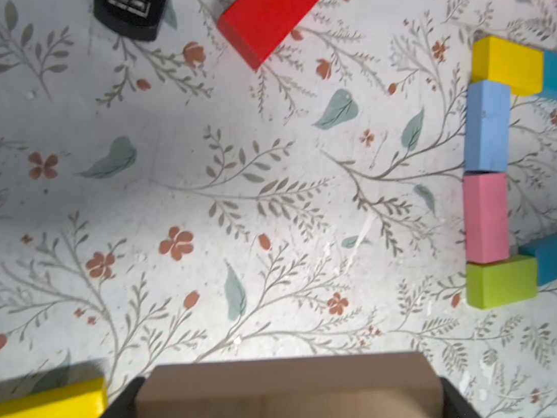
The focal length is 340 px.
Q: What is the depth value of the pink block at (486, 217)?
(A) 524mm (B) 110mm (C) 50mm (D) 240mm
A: D
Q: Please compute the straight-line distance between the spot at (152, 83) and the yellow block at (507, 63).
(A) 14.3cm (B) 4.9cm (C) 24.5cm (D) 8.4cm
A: C
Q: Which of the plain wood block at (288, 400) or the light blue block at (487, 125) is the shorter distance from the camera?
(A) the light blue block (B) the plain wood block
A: B
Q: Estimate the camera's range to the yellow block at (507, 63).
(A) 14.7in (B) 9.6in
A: B
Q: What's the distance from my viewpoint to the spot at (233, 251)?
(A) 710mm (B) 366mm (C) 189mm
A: C
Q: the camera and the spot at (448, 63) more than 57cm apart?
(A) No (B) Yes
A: A
